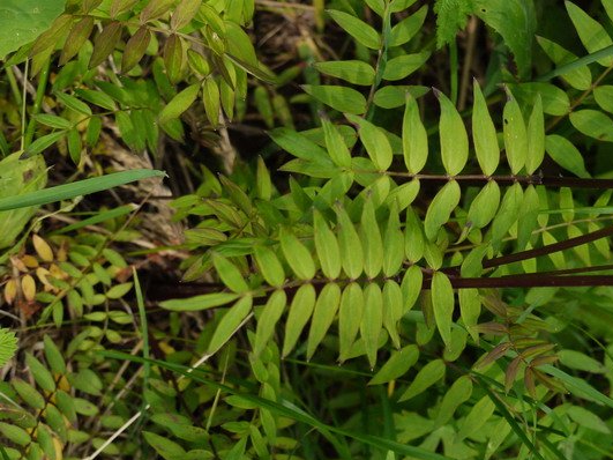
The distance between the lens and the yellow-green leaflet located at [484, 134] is 35.7 cm.
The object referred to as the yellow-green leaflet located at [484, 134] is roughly 2.9 cm long.
